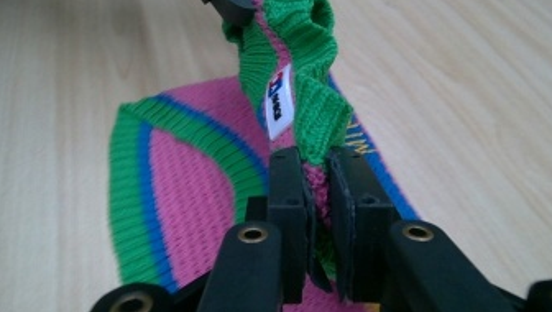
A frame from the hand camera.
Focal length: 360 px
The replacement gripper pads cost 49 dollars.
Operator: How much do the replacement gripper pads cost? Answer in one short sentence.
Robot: The replacement gripper pads cost 49 dollars.
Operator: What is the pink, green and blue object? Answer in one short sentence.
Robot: It is a piece of knitted fabric.
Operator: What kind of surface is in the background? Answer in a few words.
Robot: A light wood-look surface
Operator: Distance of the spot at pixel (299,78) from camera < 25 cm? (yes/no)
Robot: yes
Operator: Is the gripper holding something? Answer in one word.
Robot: Yes
